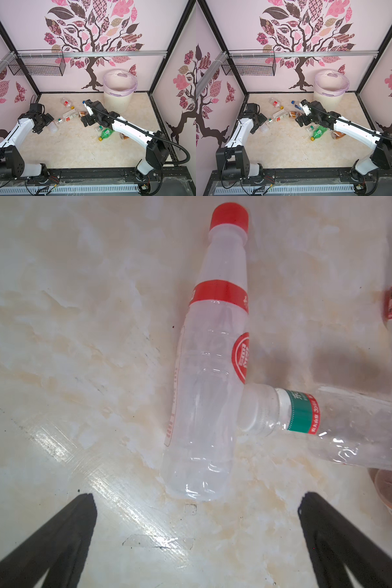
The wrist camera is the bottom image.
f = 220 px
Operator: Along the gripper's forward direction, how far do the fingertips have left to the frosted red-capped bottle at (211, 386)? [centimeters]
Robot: About 7.3 centimeters along the axis.
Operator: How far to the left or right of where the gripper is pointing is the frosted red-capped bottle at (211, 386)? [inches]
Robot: 0.5 inches right to line up with the frosted red-capped bottle at (211, 386).
